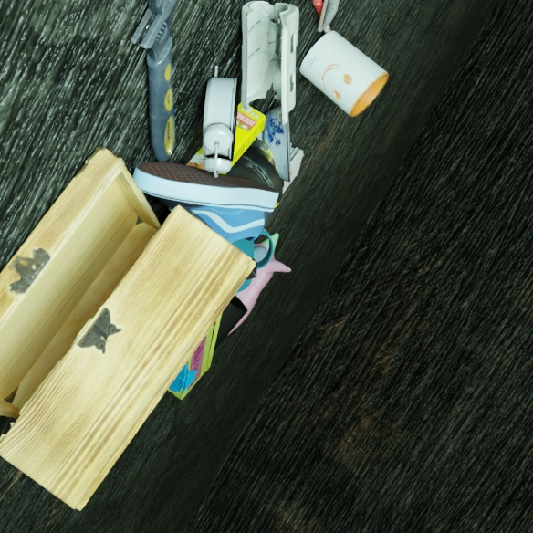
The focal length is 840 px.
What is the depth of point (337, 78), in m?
1.196
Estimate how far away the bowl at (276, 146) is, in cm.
121.3
